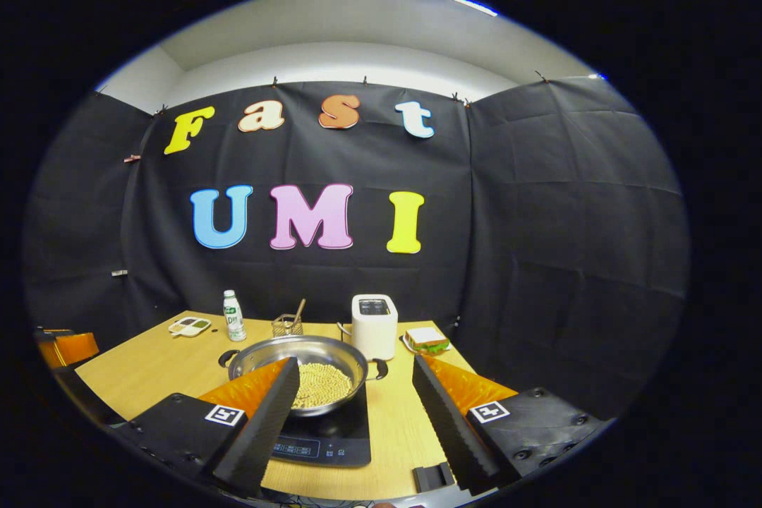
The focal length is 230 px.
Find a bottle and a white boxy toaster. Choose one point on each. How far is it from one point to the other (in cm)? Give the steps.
Bottle: pixel (231, 315), depth ~ 67.4 cm
White boxy toaster: pixel (373, 327), depth ~ 57.8 cm
Difference across the image ~ 47.0 cm
Depth difference = 67.4 - 57.8 = 9.6 cm
Total distance = sqrt(difference across the image**2 + depth difference**2) = sqrt(47.0**2 + 9.6**2) = 48.0 cm
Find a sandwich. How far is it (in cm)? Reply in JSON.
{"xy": [426, 339], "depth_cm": 62.5}
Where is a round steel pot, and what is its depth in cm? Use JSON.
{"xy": [327, 353], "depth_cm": 50.7}
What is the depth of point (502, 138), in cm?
75.8
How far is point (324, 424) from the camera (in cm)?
32.5
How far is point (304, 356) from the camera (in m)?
0.50
